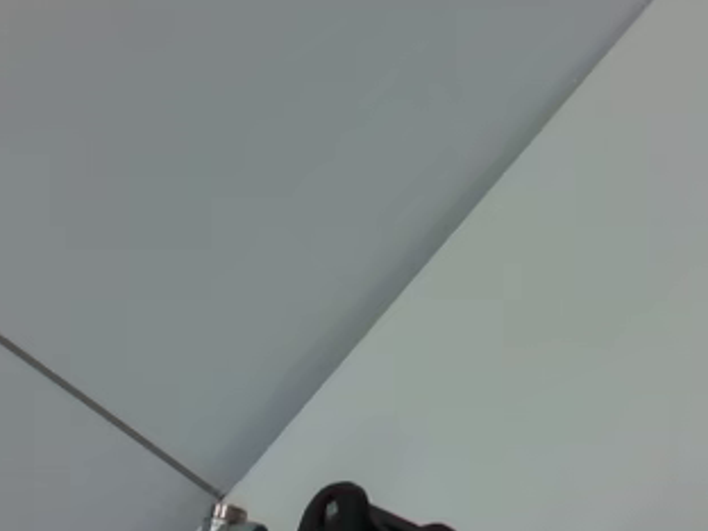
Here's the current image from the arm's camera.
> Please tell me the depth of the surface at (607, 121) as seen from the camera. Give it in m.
roughly 0.721 m
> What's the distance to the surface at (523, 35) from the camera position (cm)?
roughly 76.4 cm
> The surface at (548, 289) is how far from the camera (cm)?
roughly 65.9 cm
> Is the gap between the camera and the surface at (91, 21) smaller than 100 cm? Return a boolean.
true
